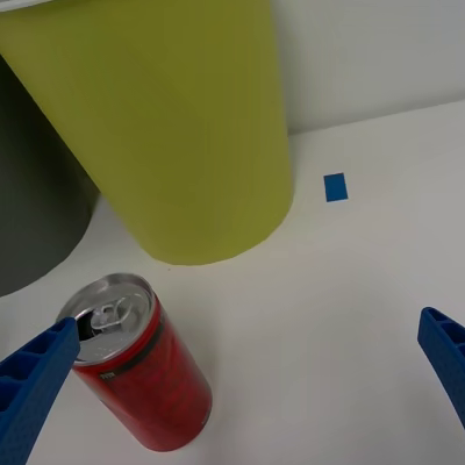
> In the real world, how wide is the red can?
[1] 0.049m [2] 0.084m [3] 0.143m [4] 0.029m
1
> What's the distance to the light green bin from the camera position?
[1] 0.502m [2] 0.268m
2
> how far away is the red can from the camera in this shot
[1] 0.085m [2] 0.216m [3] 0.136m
2
